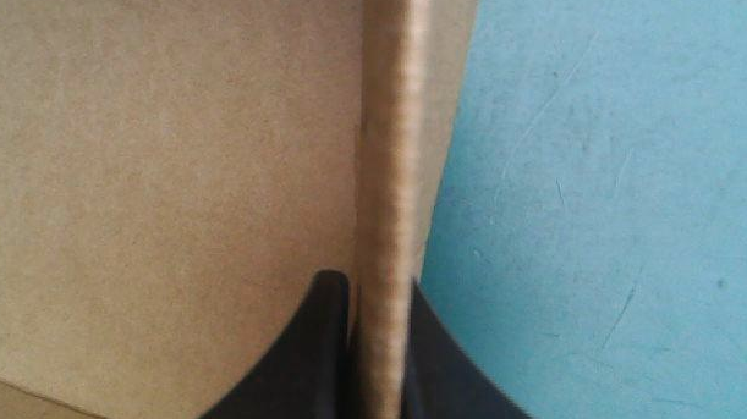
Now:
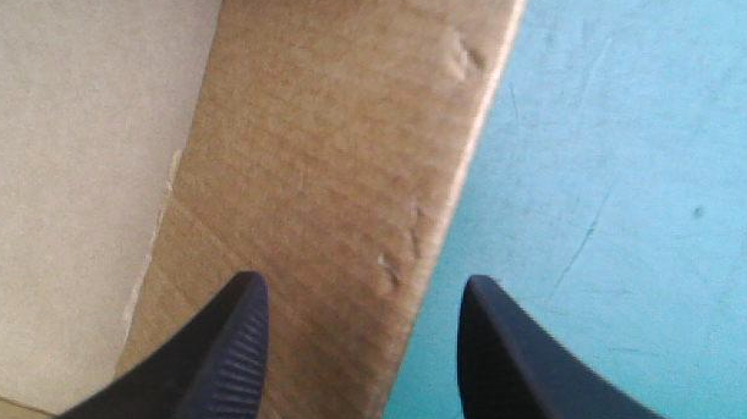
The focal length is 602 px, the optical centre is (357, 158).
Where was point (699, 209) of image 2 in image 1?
[722, 281]
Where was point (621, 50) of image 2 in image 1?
[642, 156]
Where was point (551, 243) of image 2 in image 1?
[599, 306]
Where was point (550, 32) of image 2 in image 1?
[585, 143]
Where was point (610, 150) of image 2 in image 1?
[641, 232]
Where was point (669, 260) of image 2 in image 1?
[700, 324]
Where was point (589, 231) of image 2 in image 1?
[630, 297]
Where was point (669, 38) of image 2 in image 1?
[679, 147]
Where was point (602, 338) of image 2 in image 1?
[648, 391]
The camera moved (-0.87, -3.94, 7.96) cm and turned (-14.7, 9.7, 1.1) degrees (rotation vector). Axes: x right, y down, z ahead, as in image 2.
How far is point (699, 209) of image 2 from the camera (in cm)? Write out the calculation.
Same point in image 1: (722, 281)
Lens distortion: small
Without the rotation = (722, 281) rotated by (14.7, -9.7, -1.1) degrees = (590, 116)
Shift in x = 590 - 699 = -109 px
Pixels from centre = 590 - 357 = 233 px
Depth = (focal length * move right - pixels from centre * move ahead) / shift = (602 * (-0.87) - 233 * 7.96) / (-109) = (-523.74 - 1854.68) / (-109) = -2378.42 / (-109) = 21.8 cm
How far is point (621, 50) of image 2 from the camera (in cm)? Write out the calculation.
Same point in image 1: (642, 156)
Lens distortion: small
Without the rotation = (642, 156) rotated by (14.7, -9.7, -1.1) degrees = (531, -2)
Shift in x = 531 - 621 = -90 px
Pixels from centre = 531 - 357 = 174 px
Depth = (focal length * move right - pixels from centre * move ahead) / shift = (602 * (-0.87) - 174 * 7.96) / (-90) = (-523.74 - 1385.04) / (-90) = -1908.78 / (-90) = 21.2 cm
